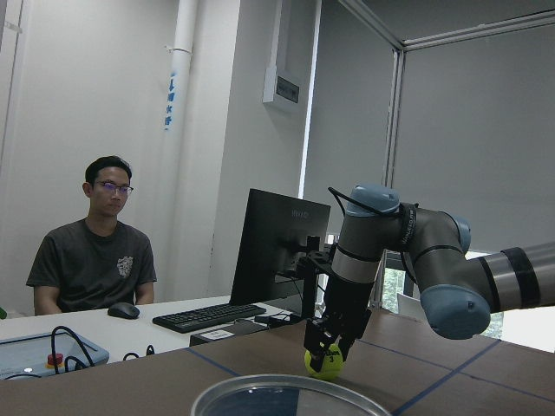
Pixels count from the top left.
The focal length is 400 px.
Operator: Which object lies further away from the lens, the point at <209, 133> or the point at <476, 263>?
Robot: The point at <209, 133>
Operator: what's the gap in depth from the point at <258, 387> to the point at <184, 260>
Measure in metres.
Robot: 1.902 m
Operator: How far does the camera sit from the point at <59, 397>? Measure in metres.
Robot: 0.549 m
Operator: depth of the point at <79, 222>
Measure in metres.
Robot: 1.661 m
